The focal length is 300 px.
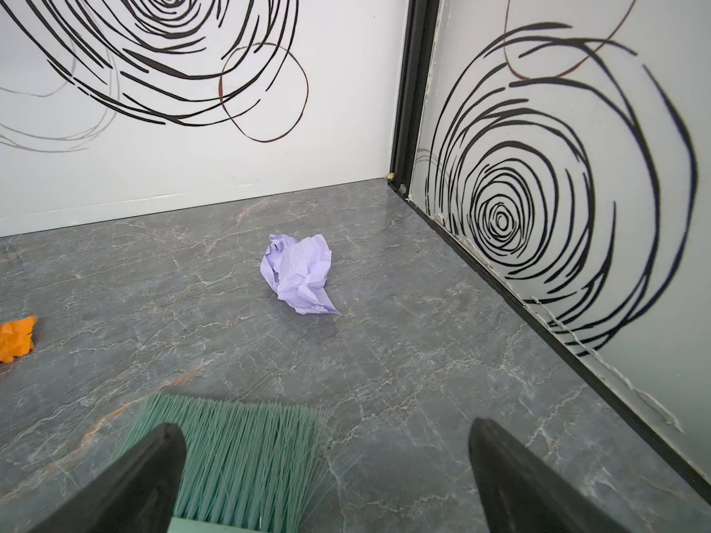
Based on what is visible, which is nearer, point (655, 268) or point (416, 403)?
point (416, 403)

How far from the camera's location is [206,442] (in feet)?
0.600

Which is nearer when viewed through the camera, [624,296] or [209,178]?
[624,296]

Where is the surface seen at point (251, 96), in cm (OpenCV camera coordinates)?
(-14.5, -22.0, 39.7)

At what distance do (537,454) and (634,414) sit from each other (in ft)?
0.448

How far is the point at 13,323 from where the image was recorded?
0.228m

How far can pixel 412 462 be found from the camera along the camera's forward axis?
185 mm

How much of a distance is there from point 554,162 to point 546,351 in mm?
162

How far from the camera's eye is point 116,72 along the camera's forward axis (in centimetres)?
33.3

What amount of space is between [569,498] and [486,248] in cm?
35.5

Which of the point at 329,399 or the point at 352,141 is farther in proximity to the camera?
the point at 352,141

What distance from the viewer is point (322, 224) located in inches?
14.98

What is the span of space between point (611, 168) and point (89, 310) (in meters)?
0.463

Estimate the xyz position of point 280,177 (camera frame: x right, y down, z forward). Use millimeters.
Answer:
(-123, -134, 469)

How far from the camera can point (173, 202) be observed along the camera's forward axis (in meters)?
0.427

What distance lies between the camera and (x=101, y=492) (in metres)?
0.060

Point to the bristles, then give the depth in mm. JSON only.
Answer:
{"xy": [240, 443], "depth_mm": 184}

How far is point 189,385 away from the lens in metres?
0.210
